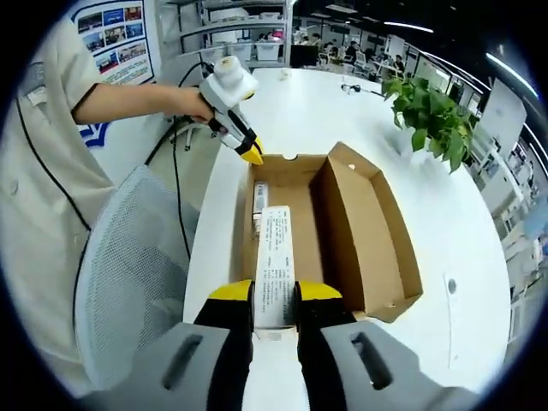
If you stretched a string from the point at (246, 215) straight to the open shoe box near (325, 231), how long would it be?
Roughly 6.1 inches

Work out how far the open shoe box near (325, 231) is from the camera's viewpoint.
Roughly 13.0 inches

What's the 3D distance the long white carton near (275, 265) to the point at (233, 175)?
Roughly 13.4 inches

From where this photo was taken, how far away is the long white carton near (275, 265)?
Roughly 4.8 inches

